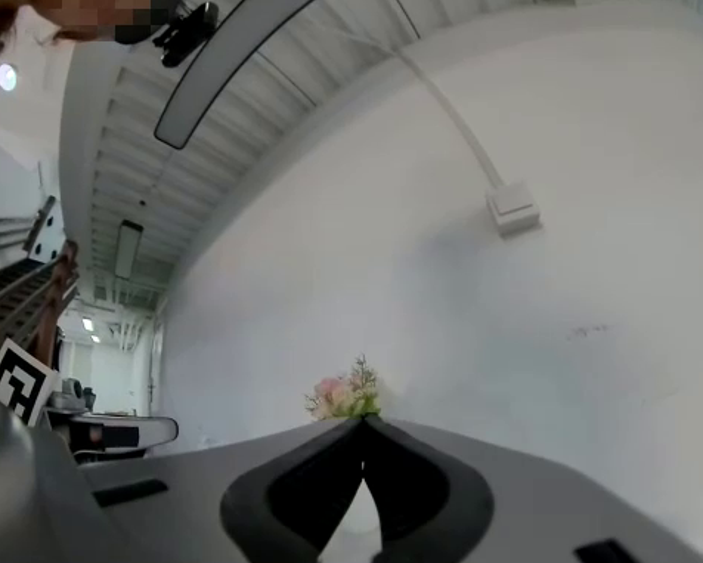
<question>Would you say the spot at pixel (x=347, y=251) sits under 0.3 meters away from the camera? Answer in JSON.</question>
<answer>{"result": false}</answer>
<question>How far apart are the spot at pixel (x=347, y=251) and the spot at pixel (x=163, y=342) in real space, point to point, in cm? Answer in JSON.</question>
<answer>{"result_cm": 270.6}</answer>
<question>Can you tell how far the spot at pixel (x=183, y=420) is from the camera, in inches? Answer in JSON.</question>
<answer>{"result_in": 47.6}</answer>
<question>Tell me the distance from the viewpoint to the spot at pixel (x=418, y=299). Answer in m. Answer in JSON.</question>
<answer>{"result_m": 0.470}</answer>
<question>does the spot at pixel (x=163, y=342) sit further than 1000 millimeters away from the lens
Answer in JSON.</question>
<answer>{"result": true}</answer>
